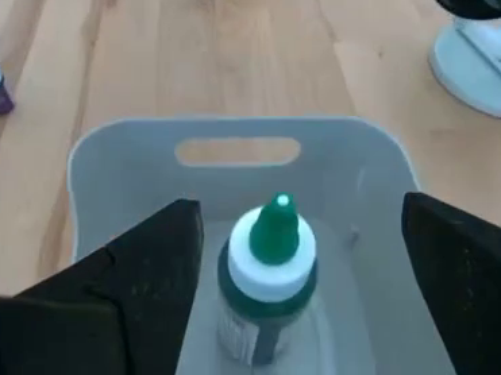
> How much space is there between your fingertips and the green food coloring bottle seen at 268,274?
3.1 cm
